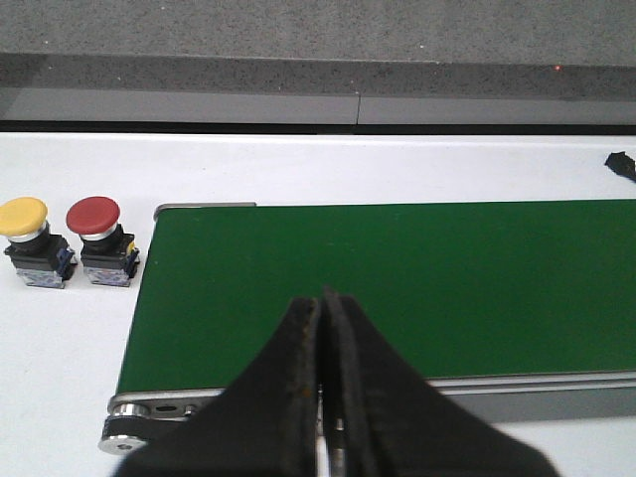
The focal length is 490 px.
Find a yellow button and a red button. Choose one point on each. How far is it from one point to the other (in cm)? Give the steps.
Yellow button: pixel (23, 216), depth ≈ 36.9 cm
Red button: pixel (91, 216), depth ≈ 37.2 cm
Gap across the image ≈ 5.0 cm
Depth gap = 37.2 − 36.9 = 0.3 cm
Straight-line distance = √(gap across the image² + depth gap²) = √(5.0² + 0.3²) = 5.0 cm
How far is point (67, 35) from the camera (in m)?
0.52
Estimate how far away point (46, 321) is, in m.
0.39
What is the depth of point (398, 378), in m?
0.08
